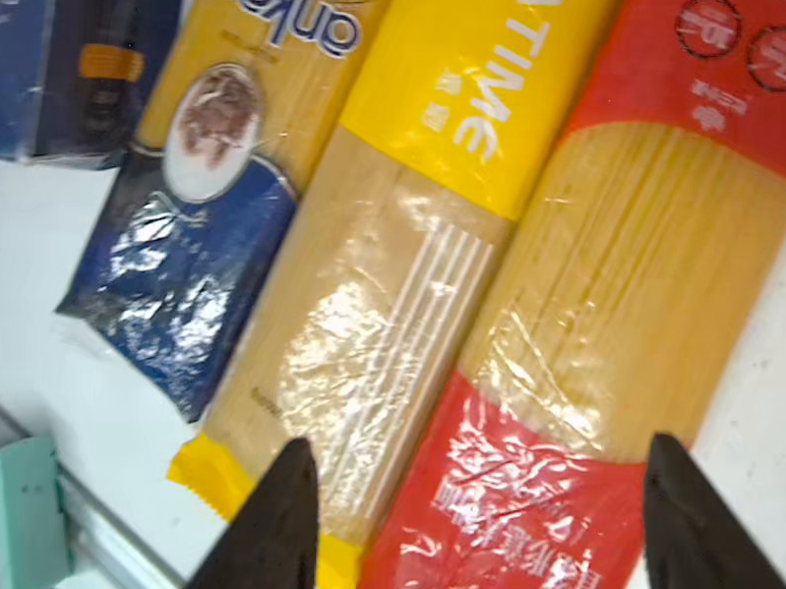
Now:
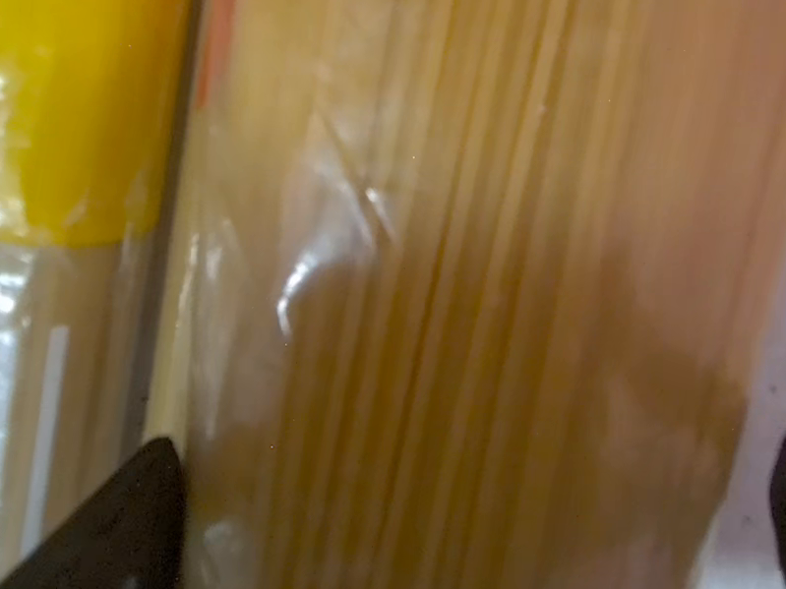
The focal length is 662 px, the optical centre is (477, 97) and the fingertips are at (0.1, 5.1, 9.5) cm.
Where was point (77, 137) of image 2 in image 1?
[517, 182]
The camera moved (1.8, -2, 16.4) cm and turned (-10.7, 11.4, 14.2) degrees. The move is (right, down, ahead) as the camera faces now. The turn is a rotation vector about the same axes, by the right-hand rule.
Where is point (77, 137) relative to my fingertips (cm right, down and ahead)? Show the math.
In image 1: (517, 182)
Lens distortion: small
With the camera's turn undone = (517, 182) rotated by (10.7, -11.4, -14.2) degrees = (390, 63)
Shift in x = 390 - 77 = 313 px
Pixels from centre = 390 - 477 = -87 px
Depth = (focal length · move right - pixels from centre · move ahead) / shift = (662 · 1.8 - (-87) · 16.4) / 313 = (1191.6 - (-1426.8)) / 313 = 2618.4 / 313 = 8.4 cm
Right of the camera = (x - centre x) · depth / focal length = (77 - 477) · 8.4 / 662 = -5.1 cm
Down from the camera = (y - centre y) · depth / focal length = (137 - 97) · 8.4 / 662 = 0.5 cm
From the fingertips = (right, down, depth) - fingertips = (-5.1, 0.5, 8.4) - (0.1, 5.1, 9.5) = (-5.2, -4.6, -1.1) cm
Between the fingers? no
